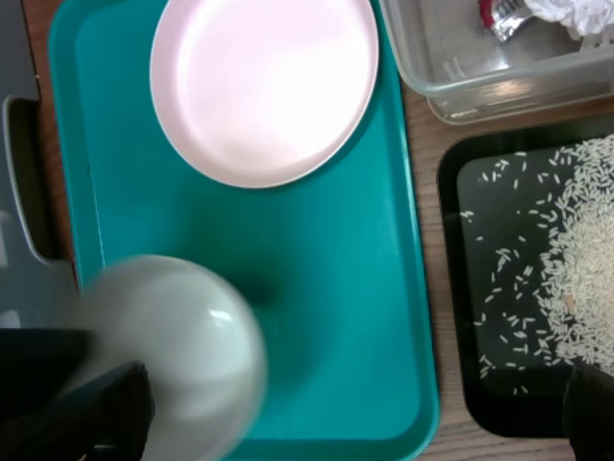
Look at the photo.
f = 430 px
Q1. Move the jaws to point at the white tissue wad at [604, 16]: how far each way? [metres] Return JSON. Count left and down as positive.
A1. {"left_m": -0.127, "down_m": -0.079}

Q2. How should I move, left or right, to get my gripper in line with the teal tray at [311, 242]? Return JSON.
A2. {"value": "left"}

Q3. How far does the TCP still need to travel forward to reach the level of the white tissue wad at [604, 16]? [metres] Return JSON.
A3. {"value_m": 0.177}

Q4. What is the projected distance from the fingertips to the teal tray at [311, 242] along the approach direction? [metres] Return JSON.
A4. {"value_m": 0.228}

